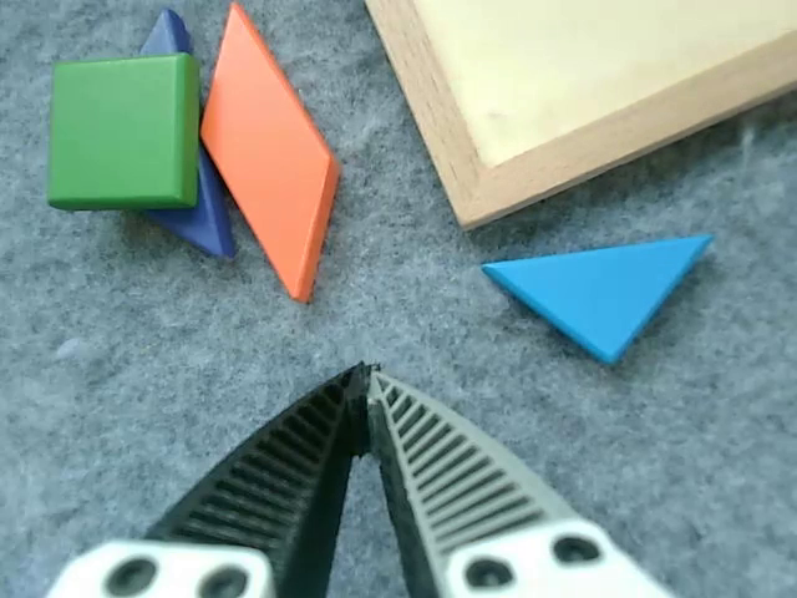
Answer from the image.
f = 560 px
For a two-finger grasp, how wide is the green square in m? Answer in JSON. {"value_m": 0.035}
